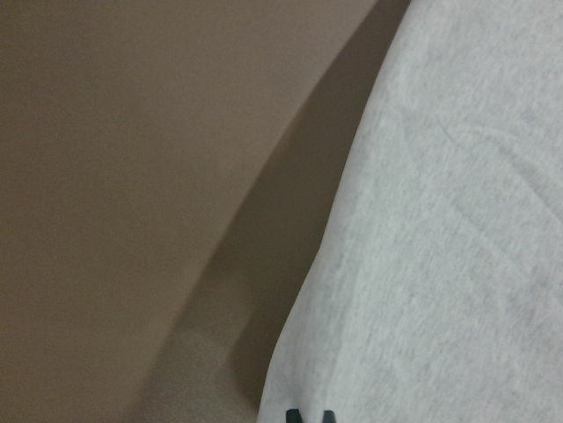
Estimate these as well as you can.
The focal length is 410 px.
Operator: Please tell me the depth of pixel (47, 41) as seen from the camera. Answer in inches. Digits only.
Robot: 6.4
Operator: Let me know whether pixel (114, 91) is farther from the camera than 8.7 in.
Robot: no
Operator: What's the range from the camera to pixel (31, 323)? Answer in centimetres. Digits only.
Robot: 16.4
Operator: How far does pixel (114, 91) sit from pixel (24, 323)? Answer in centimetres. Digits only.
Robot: 10.1
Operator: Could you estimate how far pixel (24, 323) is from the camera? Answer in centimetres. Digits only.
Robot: 16.3
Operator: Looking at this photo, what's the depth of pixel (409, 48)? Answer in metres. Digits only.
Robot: 0.206
